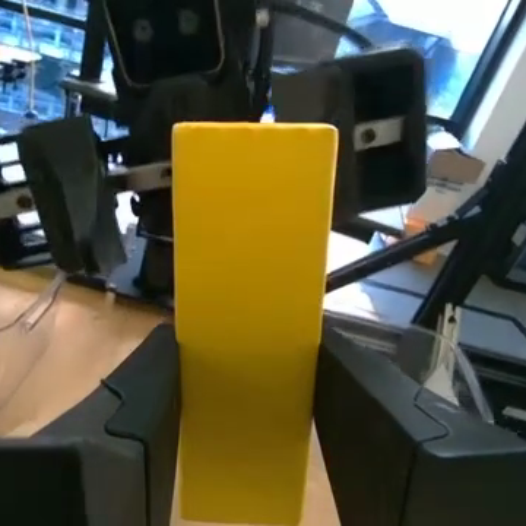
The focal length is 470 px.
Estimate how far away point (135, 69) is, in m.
0.219
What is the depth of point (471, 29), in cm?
308.8
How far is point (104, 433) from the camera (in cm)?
6.0
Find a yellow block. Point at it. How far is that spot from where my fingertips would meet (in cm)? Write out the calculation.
Where the fingertips would meet: pixel (249, 350), depth ≈ 11.0 cm
Yellow block: pixel (252, 168), depth ≈ 8.5 cm
Forward = object depth - fingertip depth = 8.5 - 11.0 = -2.5 cm
Right of the fingertips ≈ -0.2 cm
Down from the fingertips ≈ -3.7 cm
Total distance = √(forward² + right² + down²) = √((-2.5)² + (-0.2)² + (-3.7)²) = 4.5 cm
